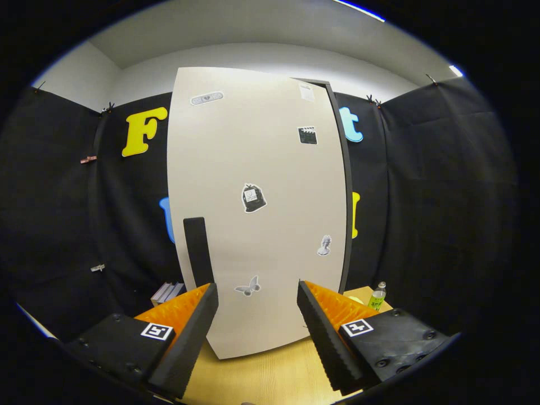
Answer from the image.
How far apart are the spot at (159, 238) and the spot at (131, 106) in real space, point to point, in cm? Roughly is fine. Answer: about 90 cm
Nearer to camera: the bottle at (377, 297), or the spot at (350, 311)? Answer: the spot at (350, 311)
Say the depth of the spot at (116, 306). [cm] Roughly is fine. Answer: about 62 cm
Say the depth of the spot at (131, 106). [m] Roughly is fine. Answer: about 0.70 m
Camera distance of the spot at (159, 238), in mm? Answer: about 775 mm
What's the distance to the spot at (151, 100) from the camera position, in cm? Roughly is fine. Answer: about 72 cm
